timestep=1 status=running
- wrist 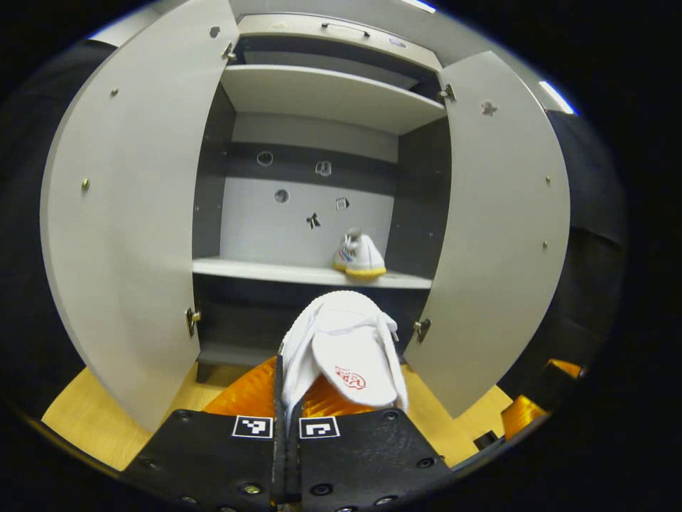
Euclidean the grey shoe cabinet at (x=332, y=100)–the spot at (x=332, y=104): 2.3 cm
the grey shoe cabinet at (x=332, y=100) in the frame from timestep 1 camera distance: 42.4 cm
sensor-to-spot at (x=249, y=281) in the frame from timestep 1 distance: 59.1 cm
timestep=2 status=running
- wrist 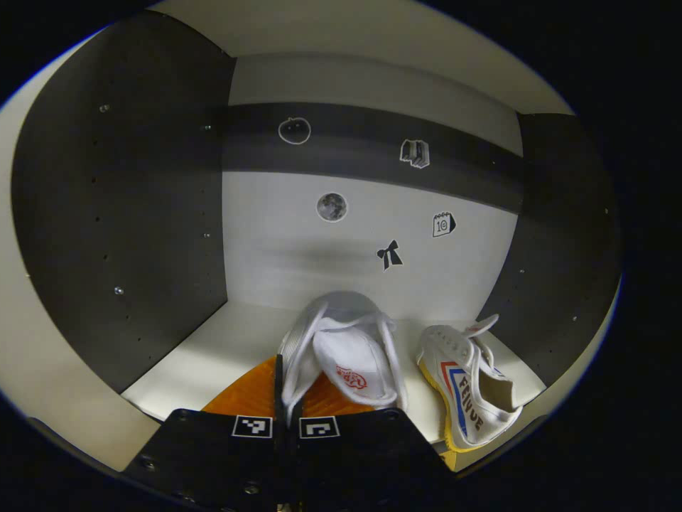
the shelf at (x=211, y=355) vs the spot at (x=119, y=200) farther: the shelf at (x=211, y=355)
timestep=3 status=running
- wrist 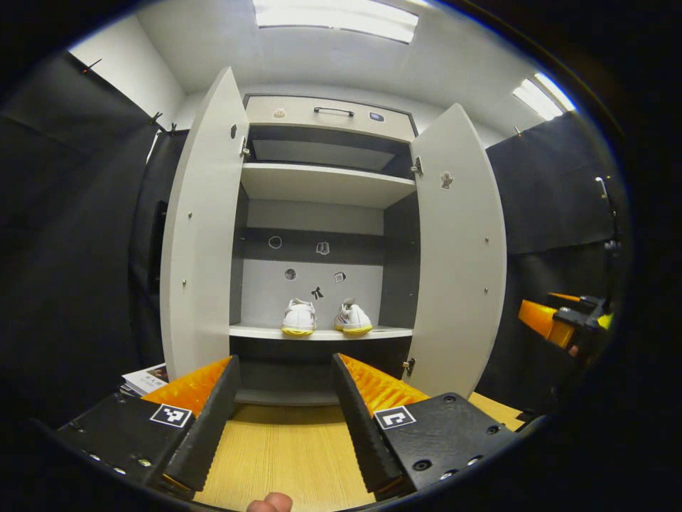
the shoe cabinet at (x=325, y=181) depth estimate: 58.9 cm
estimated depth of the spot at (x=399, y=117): 58.6 cm
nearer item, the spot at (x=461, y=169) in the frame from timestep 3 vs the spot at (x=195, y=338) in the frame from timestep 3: the spot at (x=195, y=338) in the frame from timestep 3
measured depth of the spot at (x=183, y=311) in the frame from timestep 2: 20.7 cm
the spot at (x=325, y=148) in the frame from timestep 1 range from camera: 55.6 cm
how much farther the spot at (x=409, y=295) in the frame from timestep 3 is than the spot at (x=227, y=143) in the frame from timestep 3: 24.1 cm
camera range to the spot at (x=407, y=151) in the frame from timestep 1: 53.9 cm
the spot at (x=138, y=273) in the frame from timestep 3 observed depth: 67.9 cm
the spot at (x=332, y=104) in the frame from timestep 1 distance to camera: 44.7 cm
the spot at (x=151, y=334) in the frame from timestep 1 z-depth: 18.8 cm
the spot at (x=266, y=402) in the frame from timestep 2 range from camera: 7.5 cm
